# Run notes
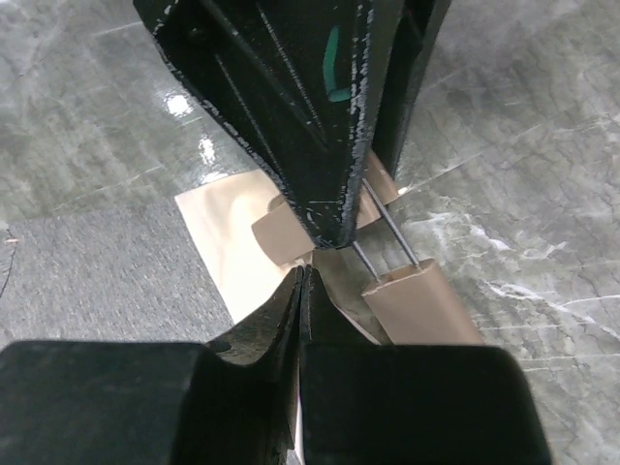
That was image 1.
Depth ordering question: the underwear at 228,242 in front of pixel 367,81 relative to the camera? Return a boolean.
false

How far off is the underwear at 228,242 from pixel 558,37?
About 6.8 inches, straight-line.

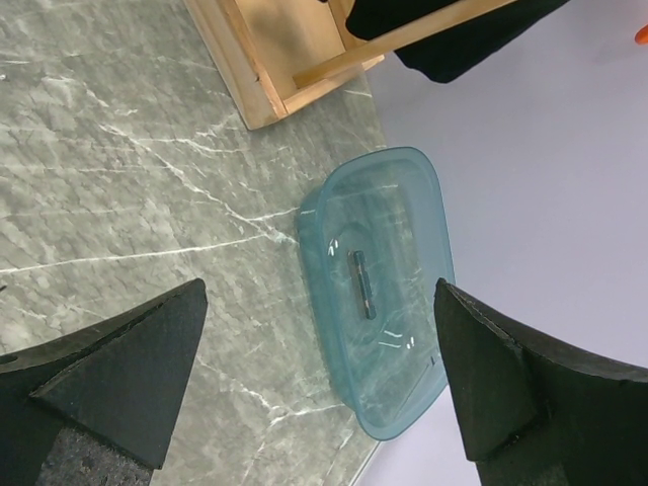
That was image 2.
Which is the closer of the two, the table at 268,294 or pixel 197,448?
Pixel 197,448 is nearer.

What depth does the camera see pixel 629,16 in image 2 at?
Looks like 16.3 inches.

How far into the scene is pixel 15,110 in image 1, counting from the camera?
It's roughly 7.8 inches from the lens.

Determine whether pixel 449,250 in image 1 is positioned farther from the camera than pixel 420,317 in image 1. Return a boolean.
true

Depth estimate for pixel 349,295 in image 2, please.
That's 22.4 inches.

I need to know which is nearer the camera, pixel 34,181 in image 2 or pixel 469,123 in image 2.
Looks like pixel 34,181 in image 2.

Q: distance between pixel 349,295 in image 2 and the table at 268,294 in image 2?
The distance is about 5.7 inches.

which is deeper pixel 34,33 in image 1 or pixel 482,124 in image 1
Pixel 34,33 in image 1 is farther.

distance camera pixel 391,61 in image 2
The depth is 22.9 inches.

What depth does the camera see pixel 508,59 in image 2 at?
About 19.5 inches.

